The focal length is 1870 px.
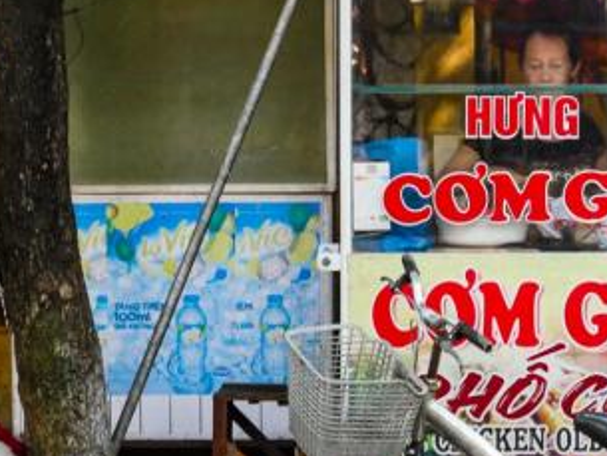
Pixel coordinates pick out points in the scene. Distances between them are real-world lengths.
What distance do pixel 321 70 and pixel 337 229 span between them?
2.72 feet

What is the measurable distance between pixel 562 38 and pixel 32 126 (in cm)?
227

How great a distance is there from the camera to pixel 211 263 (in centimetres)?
975

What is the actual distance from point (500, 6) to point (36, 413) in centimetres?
261

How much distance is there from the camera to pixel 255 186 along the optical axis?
9.69 metres

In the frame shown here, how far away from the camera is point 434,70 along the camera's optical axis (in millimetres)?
7970

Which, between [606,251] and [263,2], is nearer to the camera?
[606,251]

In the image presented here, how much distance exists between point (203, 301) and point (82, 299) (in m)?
1.93

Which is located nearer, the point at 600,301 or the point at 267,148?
the point at 600,301

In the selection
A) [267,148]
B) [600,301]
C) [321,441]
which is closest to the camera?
[321,441]

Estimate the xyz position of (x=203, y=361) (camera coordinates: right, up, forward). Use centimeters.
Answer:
(-52, -70, 975)

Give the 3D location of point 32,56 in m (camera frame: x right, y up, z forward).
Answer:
(-1.11, 0.70, 7.70)

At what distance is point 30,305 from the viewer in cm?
779

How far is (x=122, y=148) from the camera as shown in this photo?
9.75m

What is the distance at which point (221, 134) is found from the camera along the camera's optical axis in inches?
384

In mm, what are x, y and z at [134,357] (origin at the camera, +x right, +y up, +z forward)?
(-877, -671, 9708)

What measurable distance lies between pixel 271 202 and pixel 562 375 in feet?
7.67

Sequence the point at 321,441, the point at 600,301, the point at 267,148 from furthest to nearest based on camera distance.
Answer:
the point at 267,148 > the point at 600,301 > the point at 321,441

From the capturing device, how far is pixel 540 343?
311 inches

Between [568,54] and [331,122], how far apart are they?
193 cm

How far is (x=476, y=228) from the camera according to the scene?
7.97 metres

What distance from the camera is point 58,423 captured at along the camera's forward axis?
307 inches

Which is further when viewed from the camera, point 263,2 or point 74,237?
point 263,2
